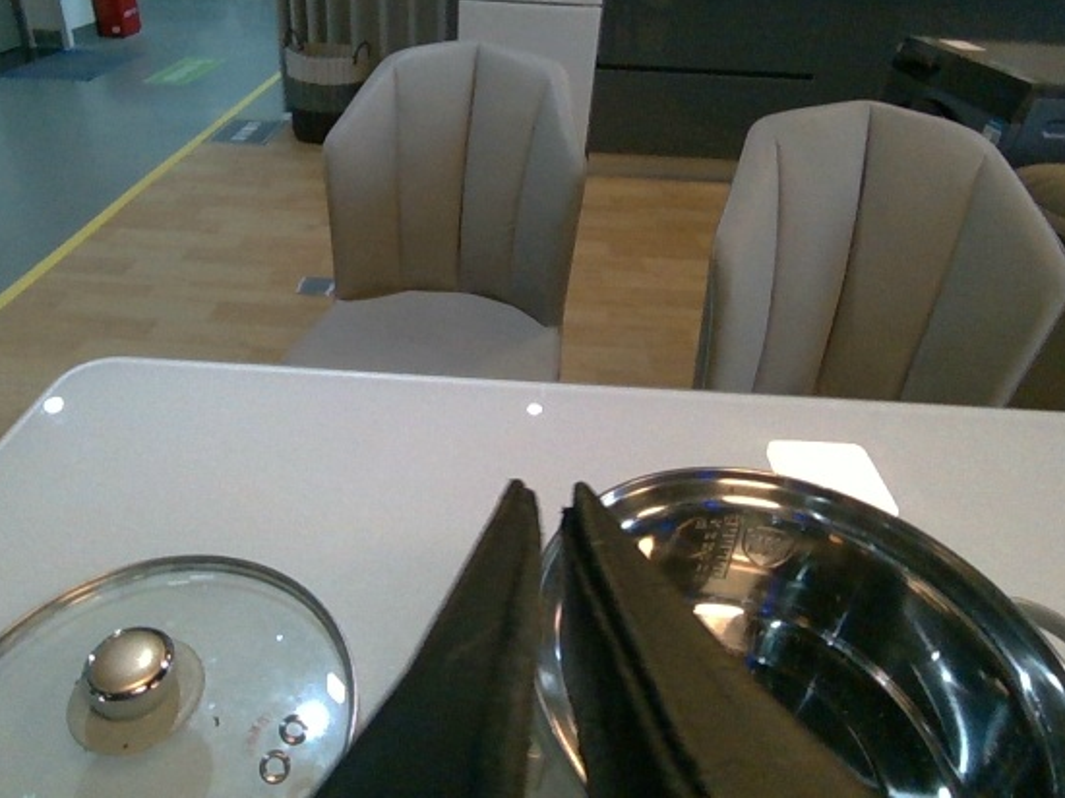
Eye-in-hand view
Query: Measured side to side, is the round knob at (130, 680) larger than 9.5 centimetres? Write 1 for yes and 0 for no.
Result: 0
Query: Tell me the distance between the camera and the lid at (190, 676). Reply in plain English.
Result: Measured from the camera, the lid at (190, 676) is 43.5 centimetres away.
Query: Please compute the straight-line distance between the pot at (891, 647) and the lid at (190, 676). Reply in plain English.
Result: The distance from the pot at (891, 647) to the lid at (190, 676) is 38.2 centimetres.
